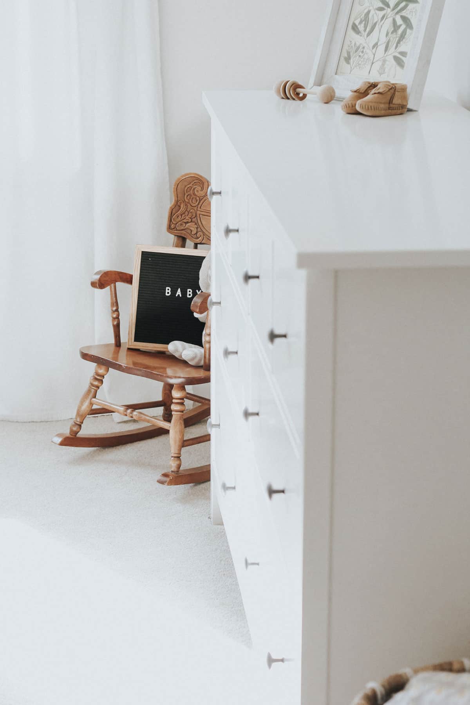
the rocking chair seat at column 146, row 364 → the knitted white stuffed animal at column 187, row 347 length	0.10 m
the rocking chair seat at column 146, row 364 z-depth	2.55 m
